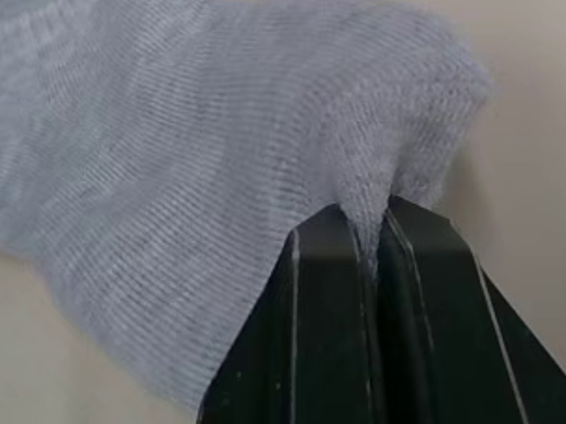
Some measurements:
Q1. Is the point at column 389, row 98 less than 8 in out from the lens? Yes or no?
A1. Yes.

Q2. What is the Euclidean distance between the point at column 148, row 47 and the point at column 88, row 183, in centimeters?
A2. 3.8 cm.

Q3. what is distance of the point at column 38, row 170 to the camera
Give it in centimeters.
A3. 19.3 cm.

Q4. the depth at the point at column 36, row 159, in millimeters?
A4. 195 mm.

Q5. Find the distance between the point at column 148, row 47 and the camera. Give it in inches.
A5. 7.3 in.

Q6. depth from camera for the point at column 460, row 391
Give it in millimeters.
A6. 62 mm.

